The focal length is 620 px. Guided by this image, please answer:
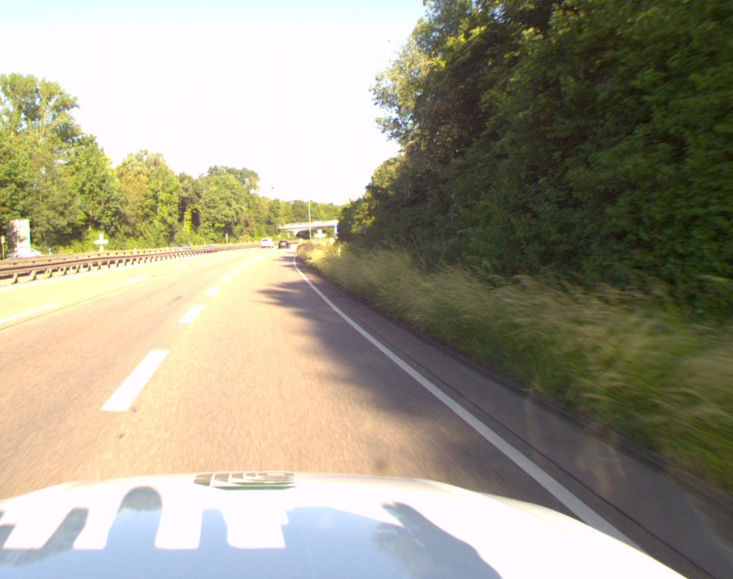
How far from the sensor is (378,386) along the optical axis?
6827mm

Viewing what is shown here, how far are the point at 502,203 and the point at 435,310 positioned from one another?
7.97 metres

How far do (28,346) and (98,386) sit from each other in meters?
3.13

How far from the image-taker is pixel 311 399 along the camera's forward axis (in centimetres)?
609

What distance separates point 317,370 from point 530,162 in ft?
30.1

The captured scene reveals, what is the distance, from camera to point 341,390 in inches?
256

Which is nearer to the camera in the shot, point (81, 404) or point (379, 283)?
point (81, 404)

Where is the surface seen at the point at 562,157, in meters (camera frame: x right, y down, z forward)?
(4.01, -2.83, 14.19)

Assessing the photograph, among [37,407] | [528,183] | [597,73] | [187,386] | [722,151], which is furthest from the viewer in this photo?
[528,183]

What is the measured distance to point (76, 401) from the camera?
225 inches

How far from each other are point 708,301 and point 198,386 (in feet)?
23.5

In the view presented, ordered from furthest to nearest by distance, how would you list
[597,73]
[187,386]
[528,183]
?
[528,183]
[597,73]
[187,386]

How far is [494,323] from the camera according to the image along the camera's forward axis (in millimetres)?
7370

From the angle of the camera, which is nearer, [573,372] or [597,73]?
[573,372]

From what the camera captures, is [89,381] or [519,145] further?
[519,145]

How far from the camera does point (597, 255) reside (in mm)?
12024

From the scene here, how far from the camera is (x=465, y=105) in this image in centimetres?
2927

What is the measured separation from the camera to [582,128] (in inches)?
521

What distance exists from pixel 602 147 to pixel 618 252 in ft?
7.30

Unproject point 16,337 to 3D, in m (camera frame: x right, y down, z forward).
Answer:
(-5.74, 0.83, 9.27)

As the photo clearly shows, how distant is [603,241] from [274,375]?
7.32 m

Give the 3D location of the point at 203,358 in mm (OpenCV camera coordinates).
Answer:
(-2214, 913, 8053)

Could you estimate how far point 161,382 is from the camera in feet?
21.5
